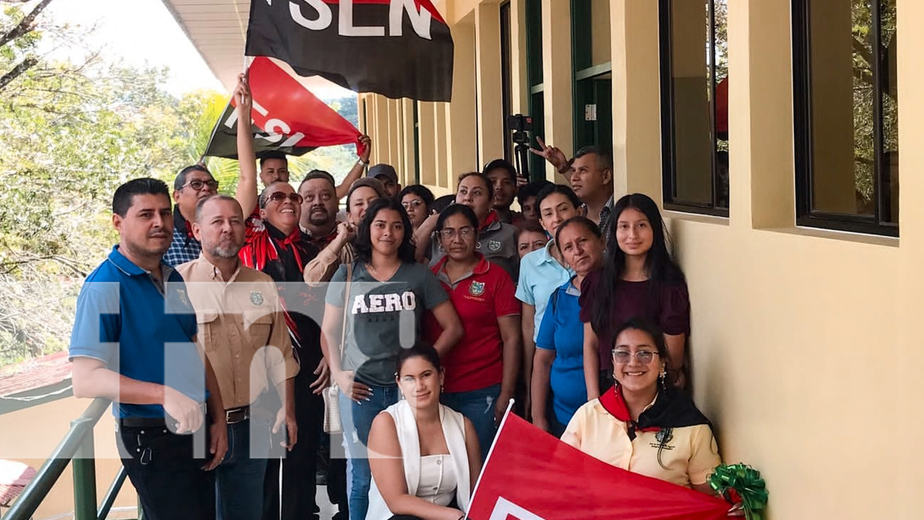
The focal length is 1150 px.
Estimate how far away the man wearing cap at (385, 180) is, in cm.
793.0
